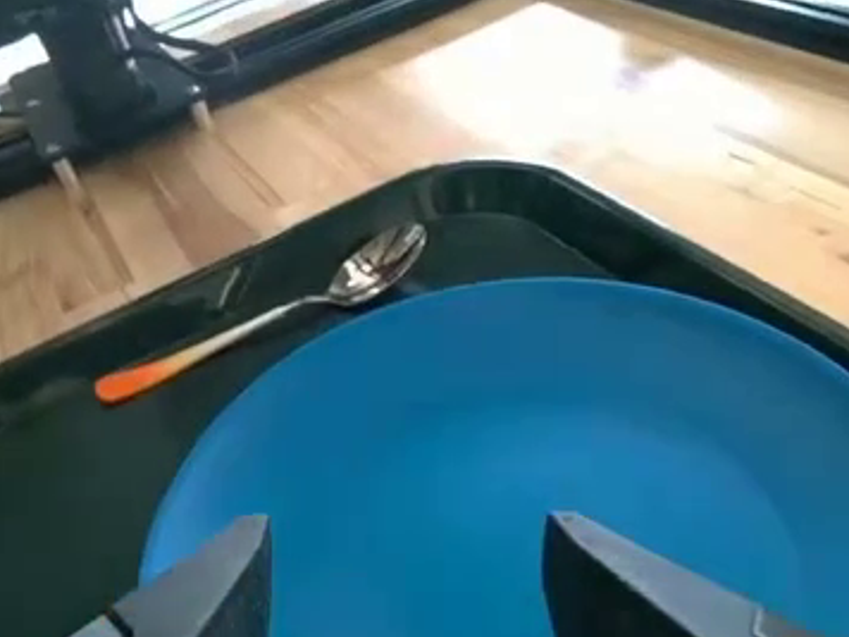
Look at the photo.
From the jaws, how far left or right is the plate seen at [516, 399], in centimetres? 5.6 to the right
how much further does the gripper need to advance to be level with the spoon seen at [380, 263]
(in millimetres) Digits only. 284
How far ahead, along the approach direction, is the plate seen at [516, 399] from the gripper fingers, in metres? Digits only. 0.190
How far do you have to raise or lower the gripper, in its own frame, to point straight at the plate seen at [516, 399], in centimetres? 4.6 down
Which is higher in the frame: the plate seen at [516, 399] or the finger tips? the plate seen at [516, 399]
